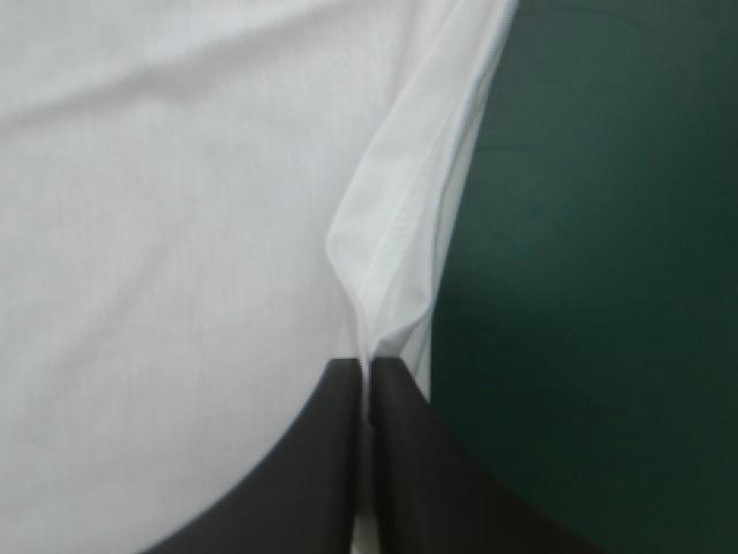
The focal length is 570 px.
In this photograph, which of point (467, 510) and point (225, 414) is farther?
point (225, 414)

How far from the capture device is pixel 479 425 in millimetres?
167

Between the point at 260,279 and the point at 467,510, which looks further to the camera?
the point at 260,279

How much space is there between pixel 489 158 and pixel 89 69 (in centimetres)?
11.5

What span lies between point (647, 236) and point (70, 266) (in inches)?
6.50

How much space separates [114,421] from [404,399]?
11.4 centimetres

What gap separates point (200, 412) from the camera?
0.17 m

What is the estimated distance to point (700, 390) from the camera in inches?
6.41

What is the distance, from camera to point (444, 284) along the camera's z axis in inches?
6.46

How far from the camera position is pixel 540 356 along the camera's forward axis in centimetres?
16.4

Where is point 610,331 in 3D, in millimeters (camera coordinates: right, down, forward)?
(70, 24, 163)

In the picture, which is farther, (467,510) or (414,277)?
(414,277)

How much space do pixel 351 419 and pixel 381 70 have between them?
103 mm

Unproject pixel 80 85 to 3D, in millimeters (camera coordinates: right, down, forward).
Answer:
(-80, -46, 163)

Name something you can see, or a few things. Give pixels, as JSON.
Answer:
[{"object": "hem", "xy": [392, 248]}]

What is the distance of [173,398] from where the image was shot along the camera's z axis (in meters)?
0.17

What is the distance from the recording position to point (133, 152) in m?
0.16

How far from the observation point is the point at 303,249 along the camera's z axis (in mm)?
164
